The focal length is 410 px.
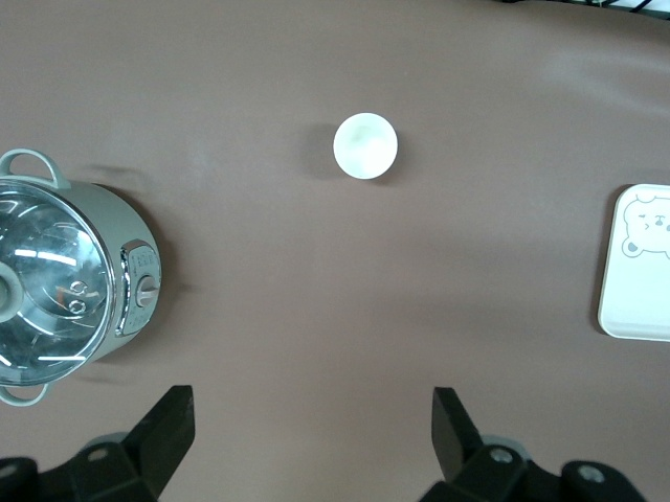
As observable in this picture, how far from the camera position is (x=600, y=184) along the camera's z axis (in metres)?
0.566

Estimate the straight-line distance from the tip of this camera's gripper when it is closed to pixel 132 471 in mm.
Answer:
79

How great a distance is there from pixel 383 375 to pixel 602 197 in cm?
40.4

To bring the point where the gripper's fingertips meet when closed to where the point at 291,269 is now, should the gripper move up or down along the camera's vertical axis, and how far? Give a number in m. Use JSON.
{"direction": "up", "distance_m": 0.042}

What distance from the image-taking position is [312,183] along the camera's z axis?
57.2 cm

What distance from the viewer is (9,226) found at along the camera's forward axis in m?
0.491

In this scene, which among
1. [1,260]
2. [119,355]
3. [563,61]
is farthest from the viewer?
[119,355]

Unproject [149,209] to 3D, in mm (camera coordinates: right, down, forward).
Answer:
(-271, -66, 579)

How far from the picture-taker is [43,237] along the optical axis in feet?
1.675

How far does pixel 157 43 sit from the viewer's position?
552mm

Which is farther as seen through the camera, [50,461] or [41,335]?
[50,461]

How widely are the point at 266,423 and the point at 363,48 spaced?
0.560 m

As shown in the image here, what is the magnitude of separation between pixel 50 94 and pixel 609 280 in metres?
0.832

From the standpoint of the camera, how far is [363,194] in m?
0.573

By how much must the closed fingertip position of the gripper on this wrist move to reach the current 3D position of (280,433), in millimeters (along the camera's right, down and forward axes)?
(-79, 210, 453)

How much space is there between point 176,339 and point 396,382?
0.333 metres

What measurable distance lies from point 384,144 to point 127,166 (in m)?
0.364

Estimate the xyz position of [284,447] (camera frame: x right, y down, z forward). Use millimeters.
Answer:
(-83, 294, 619)

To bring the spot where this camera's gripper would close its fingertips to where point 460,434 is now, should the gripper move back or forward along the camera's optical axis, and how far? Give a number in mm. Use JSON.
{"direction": "back", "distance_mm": 48}

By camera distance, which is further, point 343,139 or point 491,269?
point 491,269

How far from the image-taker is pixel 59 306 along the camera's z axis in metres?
0.524

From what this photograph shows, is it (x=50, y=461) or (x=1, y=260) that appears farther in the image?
(x=50, y=461)

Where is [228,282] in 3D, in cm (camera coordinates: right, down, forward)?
(-15.9, 4.0, 59.0)

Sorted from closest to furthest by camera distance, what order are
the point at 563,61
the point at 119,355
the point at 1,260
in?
the point at 1,260 → the point at 563,61 → the point at 119,355

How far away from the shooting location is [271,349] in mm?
601

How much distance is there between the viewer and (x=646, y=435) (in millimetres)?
608

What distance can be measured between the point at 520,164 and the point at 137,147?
21.21 inches
